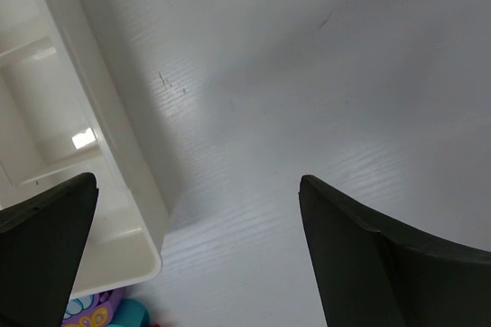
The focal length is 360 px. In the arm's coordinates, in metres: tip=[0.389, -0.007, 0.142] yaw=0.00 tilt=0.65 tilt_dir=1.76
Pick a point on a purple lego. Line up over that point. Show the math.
Purple lego: pixel (90, 312)
Where the gripper would land: (227, 123)
Offset right in the image ≈ -0.111 m
Offset up in the image ≈ -0.158 m
Image right, in the arm's axes = (cos(yaw), sin(yaw)) = (cos(0.00), sin(0.00)) = (1.000, 0.000)
Image up, in the arm's axes = (-sin(yaw), cos(yaw)) = (0.000, 1.000)
Move = offset right · image right + offset up · image up = -0.111 · (1.000, 0.000) + (-0.158) · (0.000, 1.000) = (-0.111, -0.158) m
Goal = tip + move = (0.389, -0.007) + (-0.111, -0.158) = (0.278, -0.165) m
Distance to move = √((-0.111)² + (-0.158)²) = 0.193 m
Lined up to begin with (within 0.02 m)? 0.193 ≥ 0.02, so no
